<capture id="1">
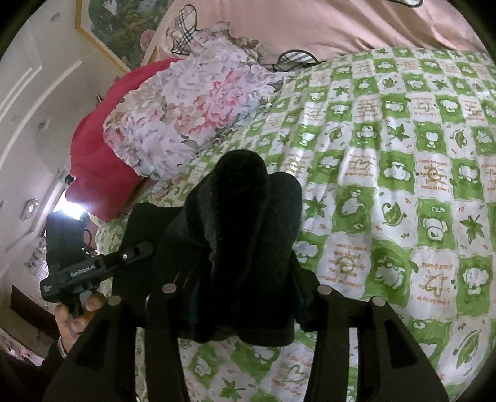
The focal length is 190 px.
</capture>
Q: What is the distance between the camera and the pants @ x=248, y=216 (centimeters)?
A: 9.9 centimeters
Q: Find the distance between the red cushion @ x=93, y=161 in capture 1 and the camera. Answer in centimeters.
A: 39.7 centimeters
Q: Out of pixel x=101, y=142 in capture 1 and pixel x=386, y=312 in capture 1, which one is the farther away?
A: pixel x=101, y=142 in capture 1
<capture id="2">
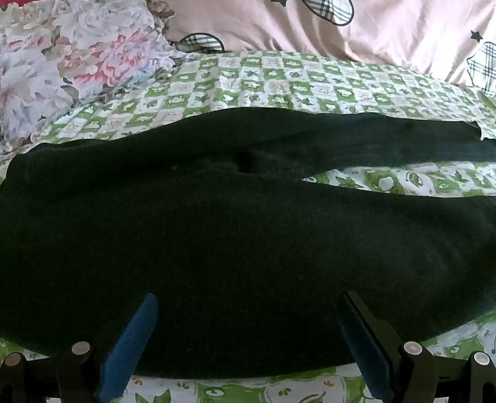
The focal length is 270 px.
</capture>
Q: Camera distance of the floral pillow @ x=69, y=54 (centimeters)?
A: 33.6 centimeters
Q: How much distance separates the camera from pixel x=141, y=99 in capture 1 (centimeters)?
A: 39.6 centimeters
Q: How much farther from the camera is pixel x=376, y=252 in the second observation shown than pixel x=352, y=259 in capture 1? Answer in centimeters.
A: 5.0 centimeters
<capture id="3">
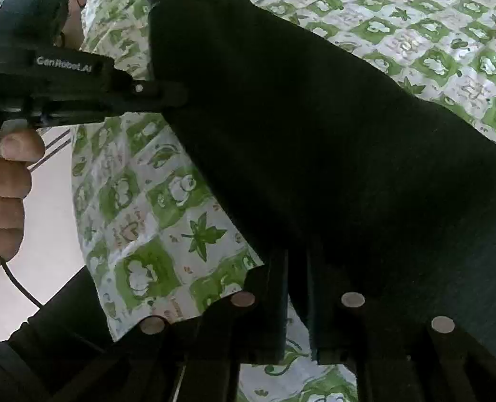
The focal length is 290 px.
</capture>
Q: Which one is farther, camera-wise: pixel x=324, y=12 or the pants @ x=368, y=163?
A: pixel x=324, y=12
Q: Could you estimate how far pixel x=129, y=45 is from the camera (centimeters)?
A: 34.1 centimeters
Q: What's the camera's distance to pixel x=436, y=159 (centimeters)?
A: 14.1 centimeters
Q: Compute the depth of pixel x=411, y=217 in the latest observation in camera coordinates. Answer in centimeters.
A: 13.5 centimeters
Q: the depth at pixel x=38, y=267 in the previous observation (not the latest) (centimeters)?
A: 15.9 centimeters
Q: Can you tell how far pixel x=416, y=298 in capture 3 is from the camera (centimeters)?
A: 11.8 centimeters
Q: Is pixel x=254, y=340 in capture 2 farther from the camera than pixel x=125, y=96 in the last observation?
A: nope
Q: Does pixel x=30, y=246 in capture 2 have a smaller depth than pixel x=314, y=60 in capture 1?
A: yep
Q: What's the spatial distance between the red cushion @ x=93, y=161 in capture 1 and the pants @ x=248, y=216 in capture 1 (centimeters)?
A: 53.7 centimeters
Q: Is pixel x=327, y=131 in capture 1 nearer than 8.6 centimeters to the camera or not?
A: nope
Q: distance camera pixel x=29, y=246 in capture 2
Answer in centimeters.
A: 17.3 centimeters
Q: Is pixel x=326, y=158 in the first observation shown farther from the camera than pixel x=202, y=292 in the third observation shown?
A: yep
